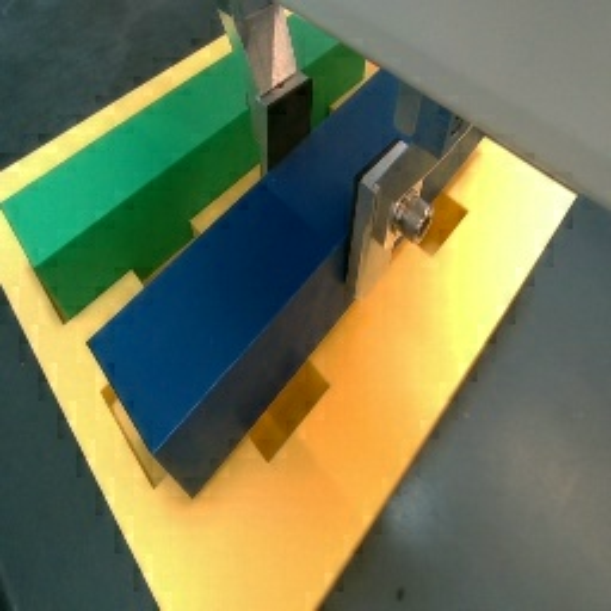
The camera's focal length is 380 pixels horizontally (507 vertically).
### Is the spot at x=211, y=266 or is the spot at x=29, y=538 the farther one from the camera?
The spot at x=29, y=538

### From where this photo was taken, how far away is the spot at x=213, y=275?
11.7 cm

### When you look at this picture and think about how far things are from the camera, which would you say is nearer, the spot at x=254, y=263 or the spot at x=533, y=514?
The spot at x=254, y=263

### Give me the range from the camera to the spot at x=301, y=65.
19.8 cm

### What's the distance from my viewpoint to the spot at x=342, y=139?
14.6 cm

